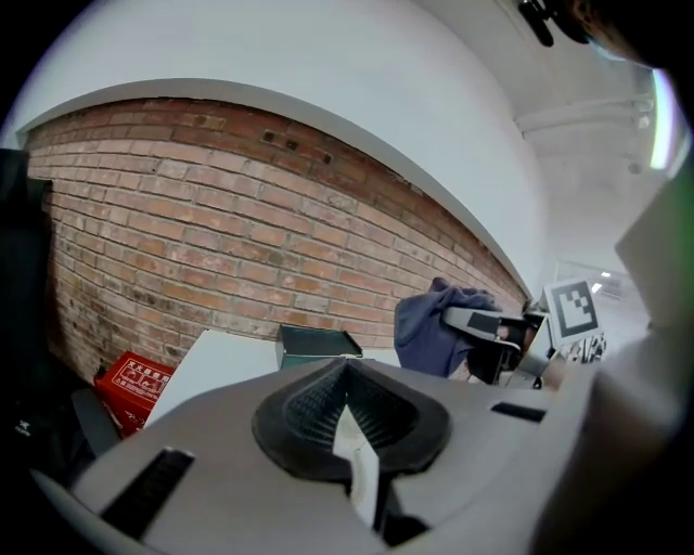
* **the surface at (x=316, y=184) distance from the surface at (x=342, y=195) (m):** 0.09
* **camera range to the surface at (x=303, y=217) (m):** 0.48
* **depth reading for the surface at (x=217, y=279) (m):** 0.42
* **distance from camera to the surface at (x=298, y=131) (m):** 0.41
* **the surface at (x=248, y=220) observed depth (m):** 0.42
